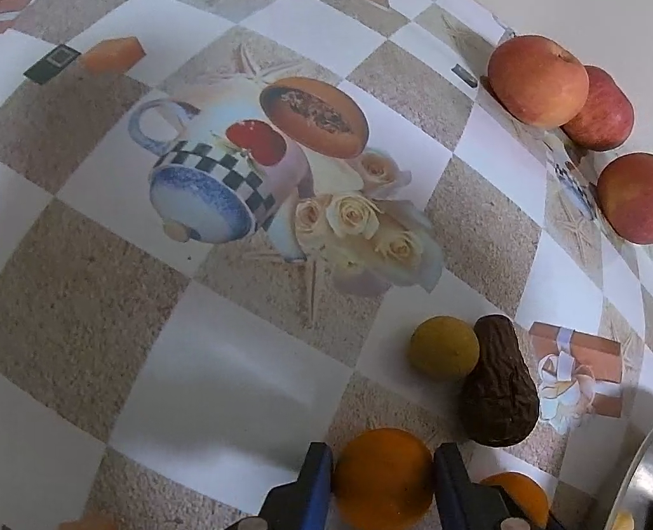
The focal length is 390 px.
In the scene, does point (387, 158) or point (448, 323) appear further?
point (387, 158)

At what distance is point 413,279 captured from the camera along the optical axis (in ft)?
0.52

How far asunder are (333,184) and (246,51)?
0.08 m

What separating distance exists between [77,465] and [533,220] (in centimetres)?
23.5

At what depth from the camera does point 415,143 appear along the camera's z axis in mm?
182

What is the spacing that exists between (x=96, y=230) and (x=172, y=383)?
60 mm

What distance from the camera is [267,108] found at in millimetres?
161

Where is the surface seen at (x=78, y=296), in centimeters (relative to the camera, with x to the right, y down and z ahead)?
(-8.2, 0.5, 11.1)

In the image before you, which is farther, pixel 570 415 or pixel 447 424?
pixel 570 415

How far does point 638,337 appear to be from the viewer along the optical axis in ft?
0.68

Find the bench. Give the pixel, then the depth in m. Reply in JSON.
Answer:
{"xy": [54, 298], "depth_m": 0.107}

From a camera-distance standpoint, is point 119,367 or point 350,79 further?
point 350,79

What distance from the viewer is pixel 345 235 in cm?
15.3

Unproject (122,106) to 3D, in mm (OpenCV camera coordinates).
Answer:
(-85, -70, 138)

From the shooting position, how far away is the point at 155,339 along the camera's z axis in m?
0.12

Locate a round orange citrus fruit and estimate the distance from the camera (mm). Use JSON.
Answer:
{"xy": [383, 480], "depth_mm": 98}

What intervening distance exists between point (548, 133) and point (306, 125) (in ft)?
0.69

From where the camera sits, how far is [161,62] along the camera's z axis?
15.1cm

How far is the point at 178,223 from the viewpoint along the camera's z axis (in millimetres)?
132
